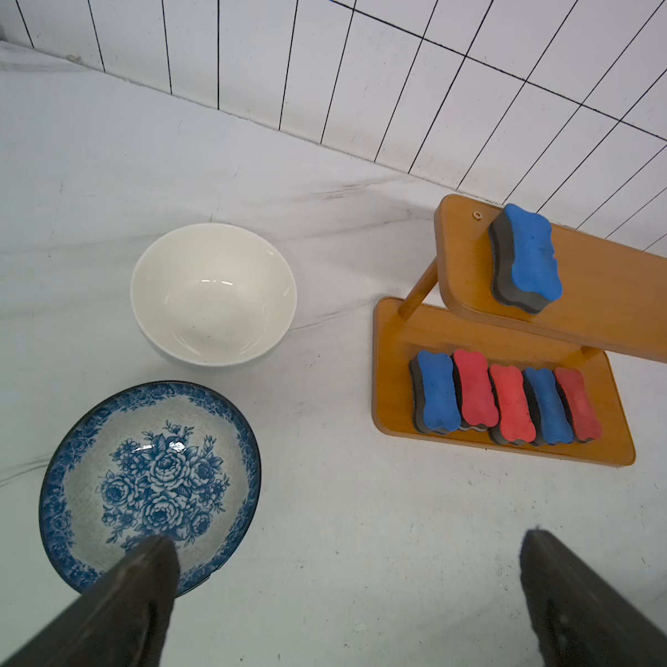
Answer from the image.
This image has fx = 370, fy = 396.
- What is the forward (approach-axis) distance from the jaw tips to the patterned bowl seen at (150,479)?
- 12.9 cm ahead.
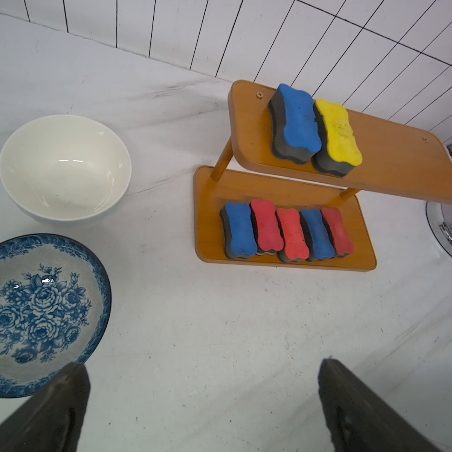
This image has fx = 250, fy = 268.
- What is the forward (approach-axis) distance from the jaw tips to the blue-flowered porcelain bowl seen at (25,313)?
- 11.6 cm ahead.
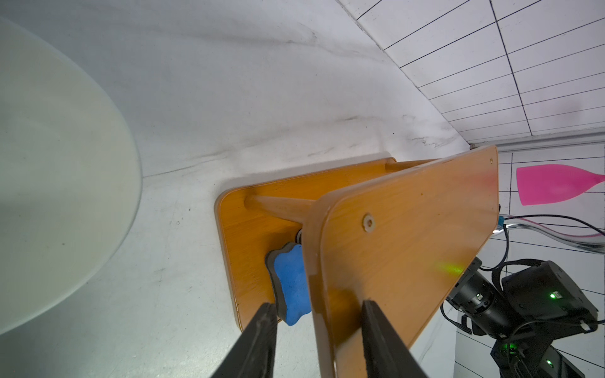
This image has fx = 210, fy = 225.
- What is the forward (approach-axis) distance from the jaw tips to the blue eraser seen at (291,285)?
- 8.1 cm ahead.
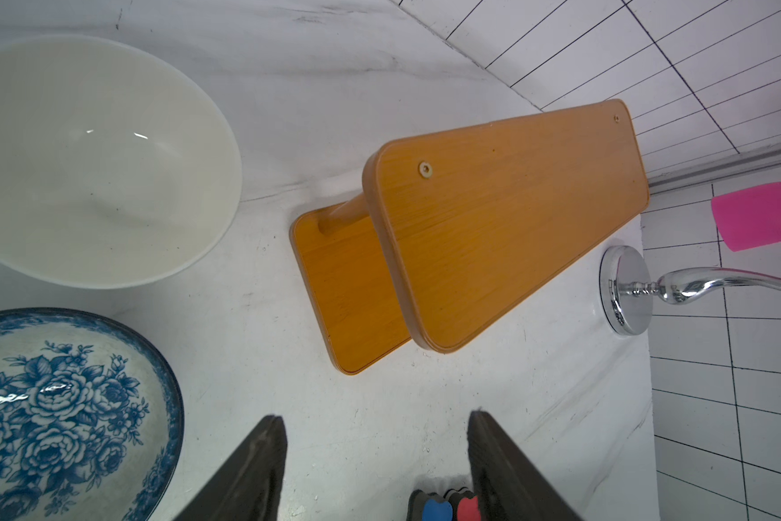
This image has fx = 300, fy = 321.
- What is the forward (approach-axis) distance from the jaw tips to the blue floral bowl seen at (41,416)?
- 4.6 cm ahead.
